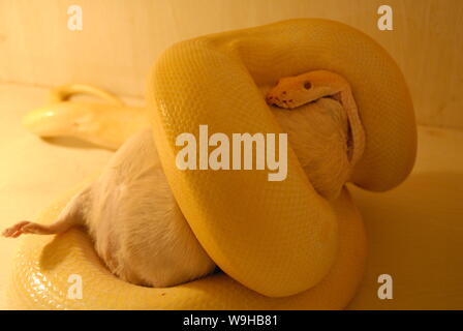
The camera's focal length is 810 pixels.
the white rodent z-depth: 577 mm
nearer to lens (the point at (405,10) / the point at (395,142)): the point at (395,142)
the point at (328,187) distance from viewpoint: 609 mm
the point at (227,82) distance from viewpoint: 550 mm
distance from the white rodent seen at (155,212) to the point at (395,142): 200 mm
